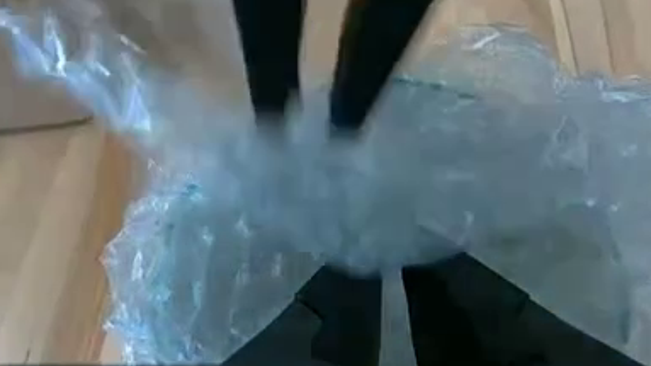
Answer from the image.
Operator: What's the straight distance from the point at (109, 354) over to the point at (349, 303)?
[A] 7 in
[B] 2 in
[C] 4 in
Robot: [A] 7 in
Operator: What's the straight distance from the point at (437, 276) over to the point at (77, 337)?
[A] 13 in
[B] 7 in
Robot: [B] 7 in
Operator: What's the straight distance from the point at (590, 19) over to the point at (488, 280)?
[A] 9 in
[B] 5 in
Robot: [A] 9 in
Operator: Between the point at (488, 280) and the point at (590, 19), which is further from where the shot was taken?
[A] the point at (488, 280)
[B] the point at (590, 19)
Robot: [B] the point at (590, 19)
